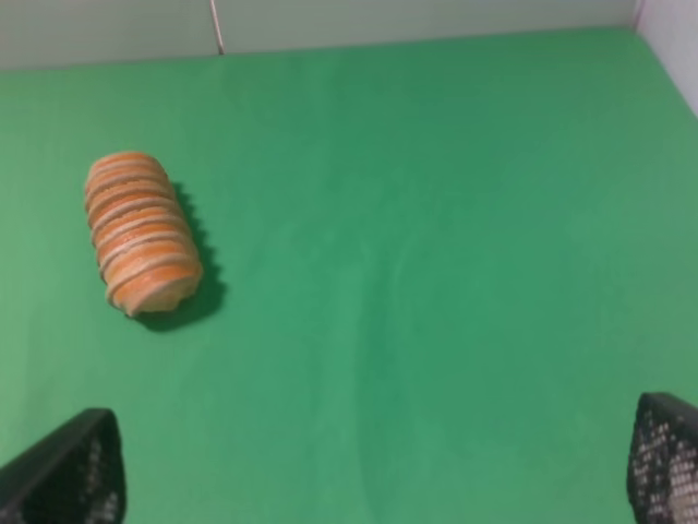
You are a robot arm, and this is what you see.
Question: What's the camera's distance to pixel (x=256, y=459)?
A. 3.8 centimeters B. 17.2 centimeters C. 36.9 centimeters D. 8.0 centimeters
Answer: C. 36.9 centimeters

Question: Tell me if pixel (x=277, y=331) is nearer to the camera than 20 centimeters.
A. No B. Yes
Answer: A. No

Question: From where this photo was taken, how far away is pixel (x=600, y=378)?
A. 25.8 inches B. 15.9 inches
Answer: B. 15.9 inches

